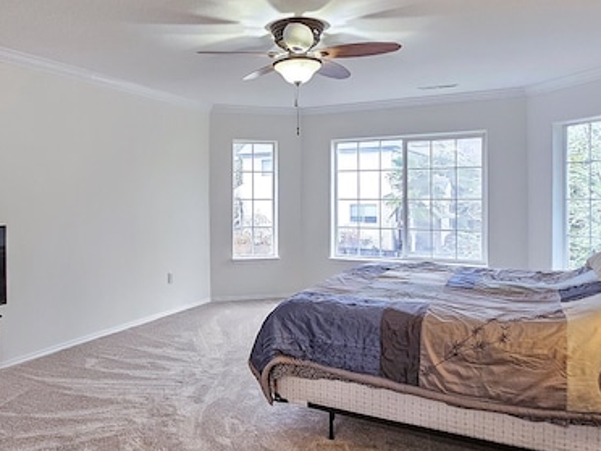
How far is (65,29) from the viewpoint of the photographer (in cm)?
339

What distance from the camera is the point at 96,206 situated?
16.0ft

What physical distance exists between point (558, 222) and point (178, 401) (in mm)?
4150

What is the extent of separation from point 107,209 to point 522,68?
4127mm

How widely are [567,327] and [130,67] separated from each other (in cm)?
382

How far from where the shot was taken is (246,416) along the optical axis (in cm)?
338

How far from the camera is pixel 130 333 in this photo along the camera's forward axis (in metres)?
5.09

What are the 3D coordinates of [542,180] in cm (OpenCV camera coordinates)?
(251, -49, 563)

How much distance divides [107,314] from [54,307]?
0.64 meters

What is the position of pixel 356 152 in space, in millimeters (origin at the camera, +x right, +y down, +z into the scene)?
(703, -949, 6749)

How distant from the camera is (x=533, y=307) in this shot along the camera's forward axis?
3.00m

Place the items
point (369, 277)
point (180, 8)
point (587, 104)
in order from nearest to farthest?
point (180, 8)
point (369, 277)
point (587, 104)

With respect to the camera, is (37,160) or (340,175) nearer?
(37,160)

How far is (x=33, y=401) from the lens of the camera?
349cm

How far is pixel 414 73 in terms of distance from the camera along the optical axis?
16.0 feet

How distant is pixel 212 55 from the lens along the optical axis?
13.5ft

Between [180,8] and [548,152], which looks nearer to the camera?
[180,8]

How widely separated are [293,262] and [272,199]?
876mm

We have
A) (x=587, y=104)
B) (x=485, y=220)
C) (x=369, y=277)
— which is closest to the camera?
(x=369, y=277)

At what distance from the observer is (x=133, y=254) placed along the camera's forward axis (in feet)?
17.6

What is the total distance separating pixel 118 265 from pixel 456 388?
360 centimetres

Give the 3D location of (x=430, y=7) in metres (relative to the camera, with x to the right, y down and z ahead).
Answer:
(0.78, -1.32, 3.13)

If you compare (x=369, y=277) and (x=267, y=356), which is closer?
(x=267, y=356)
